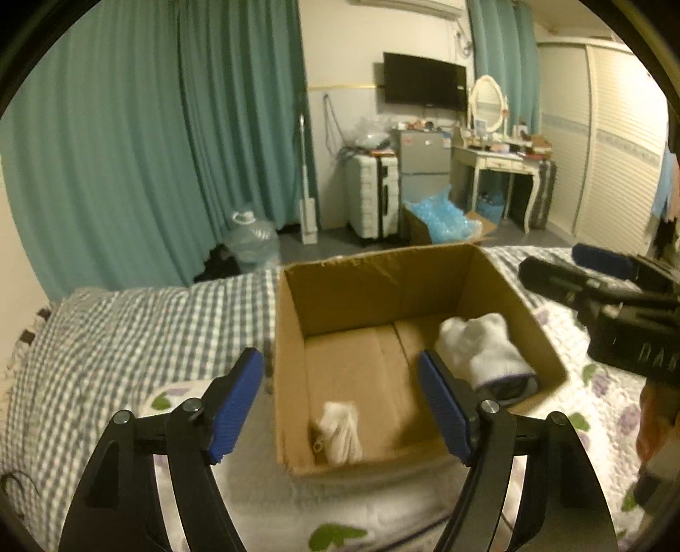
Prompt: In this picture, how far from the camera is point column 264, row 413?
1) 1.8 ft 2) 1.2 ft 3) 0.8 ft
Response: 3

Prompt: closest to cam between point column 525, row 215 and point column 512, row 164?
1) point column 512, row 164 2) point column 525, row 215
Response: 1

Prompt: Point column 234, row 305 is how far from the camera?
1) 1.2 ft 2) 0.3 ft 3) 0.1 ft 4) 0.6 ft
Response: 1

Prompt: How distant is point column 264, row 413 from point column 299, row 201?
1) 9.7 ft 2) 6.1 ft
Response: 2

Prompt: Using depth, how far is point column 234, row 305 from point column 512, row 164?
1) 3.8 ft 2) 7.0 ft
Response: 2

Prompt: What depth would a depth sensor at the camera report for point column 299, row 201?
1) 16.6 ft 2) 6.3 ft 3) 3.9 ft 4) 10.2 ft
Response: 2

